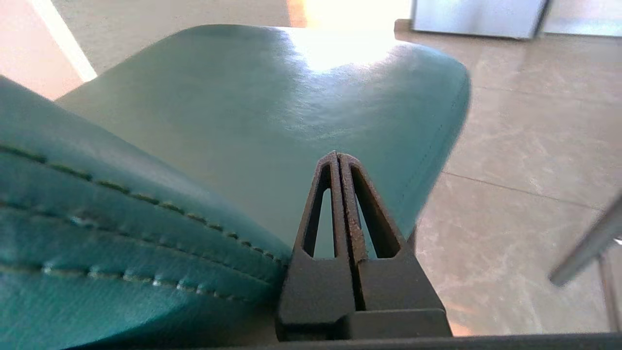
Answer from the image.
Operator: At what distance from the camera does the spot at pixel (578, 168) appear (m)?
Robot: 0.96 m.
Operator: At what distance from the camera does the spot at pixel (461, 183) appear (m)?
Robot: 0.98 m.
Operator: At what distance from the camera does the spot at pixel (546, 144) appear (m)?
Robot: 1.05 m.
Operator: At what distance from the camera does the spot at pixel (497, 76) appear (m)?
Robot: 1.38 m.
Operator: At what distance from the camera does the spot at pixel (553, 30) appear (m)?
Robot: 1.53 m.
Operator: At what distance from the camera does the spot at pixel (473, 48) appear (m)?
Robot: 1.58 m.
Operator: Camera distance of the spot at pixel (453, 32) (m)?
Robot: 1.78 m.
